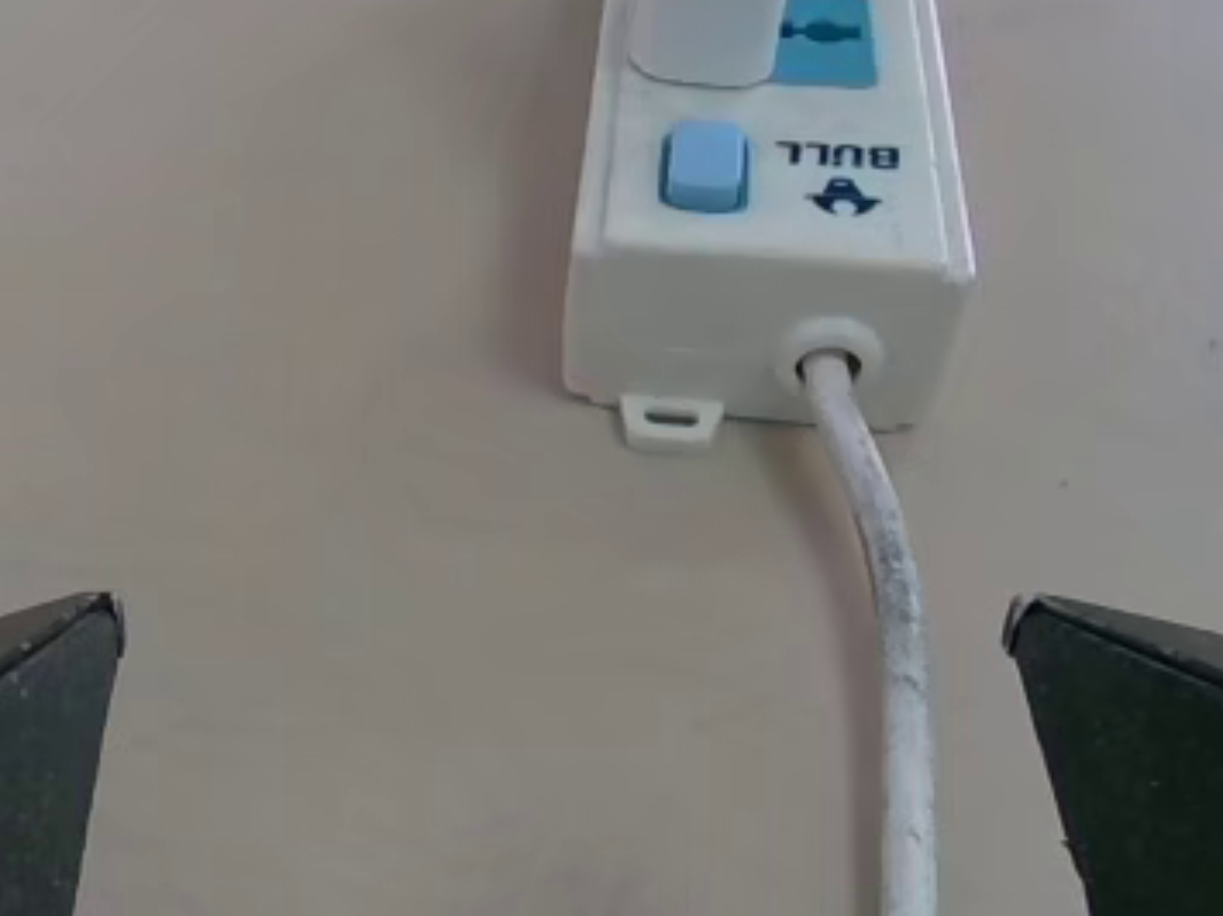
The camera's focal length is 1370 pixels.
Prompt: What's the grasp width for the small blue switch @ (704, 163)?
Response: About 12 millimetres, judging by the image.

